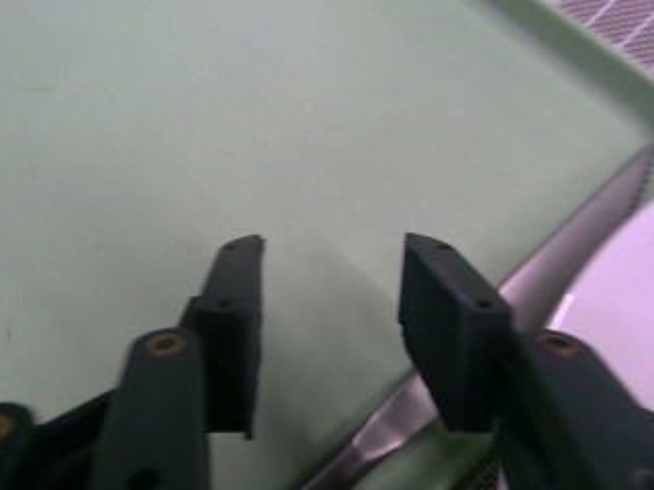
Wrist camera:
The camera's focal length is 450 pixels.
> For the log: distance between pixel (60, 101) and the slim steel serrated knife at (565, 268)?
Looks like 0.185 meters.
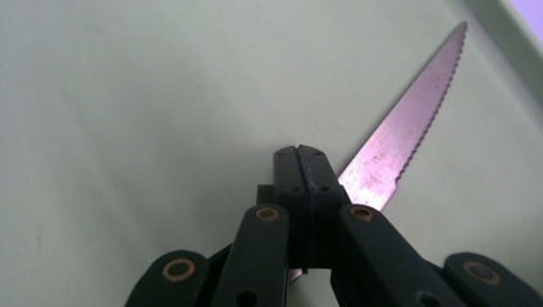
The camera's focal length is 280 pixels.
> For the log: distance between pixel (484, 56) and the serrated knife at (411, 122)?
Looks like 0.039 meters.
